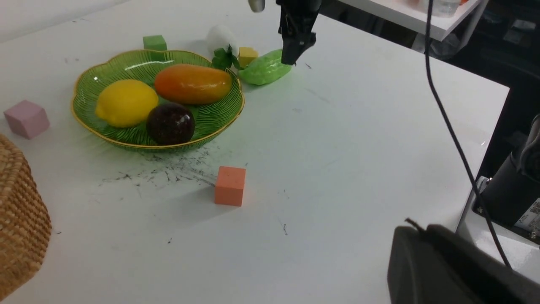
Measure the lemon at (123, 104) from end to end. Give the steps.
Actual size ≈ 7.3 cm
Edge pixels: (108, 124), (142, 82)
Size in the image = √((142 − 108)² + (124 − 82)²) = 54 px
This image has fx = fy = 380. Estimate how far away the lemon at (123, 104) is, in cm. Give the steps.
Depth = focal length × actual size / size in the image = 380 × 7.3 / 54 = 51.4 cm
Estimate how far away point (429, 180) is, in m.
0.55
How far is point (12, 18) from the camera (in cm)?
68.1
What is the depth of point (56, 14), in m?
0.74
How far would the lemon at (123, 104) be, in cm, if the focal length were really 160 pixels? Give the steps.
Depth = focal length × actual size / size in the image = 160 × 7.3 / 54 = 21.6 cm
